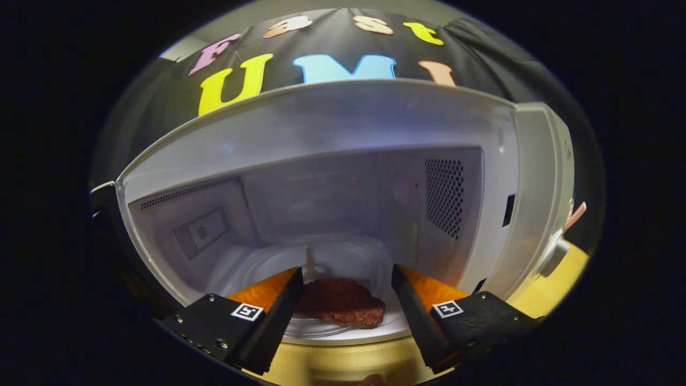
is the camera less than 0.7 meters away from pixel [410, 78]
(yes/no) yes
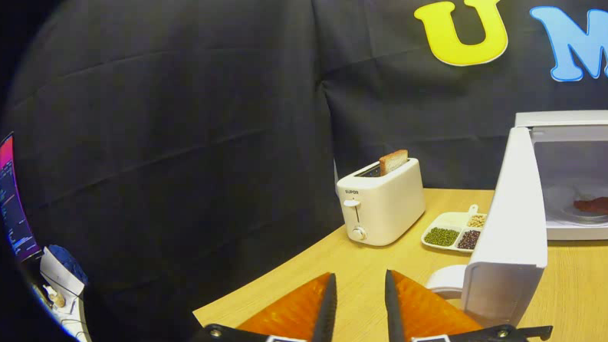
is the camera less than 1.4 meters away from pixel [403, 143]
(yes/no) yes
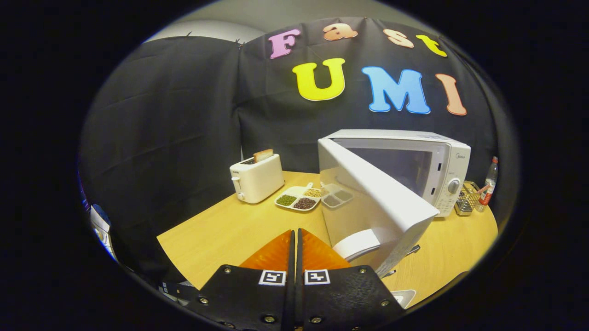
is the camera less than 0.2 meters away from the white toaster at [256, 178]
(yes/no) no
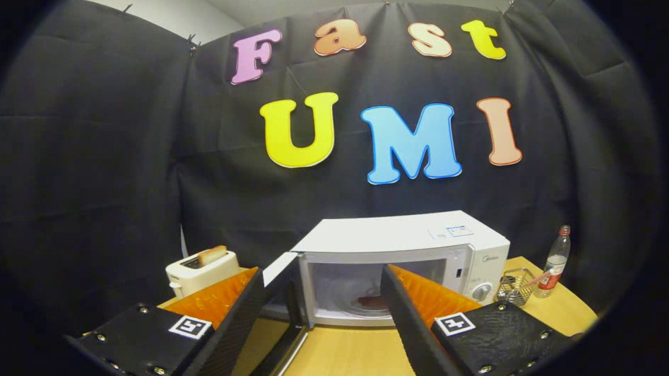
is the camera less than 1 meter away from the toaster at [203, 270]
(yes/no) yes
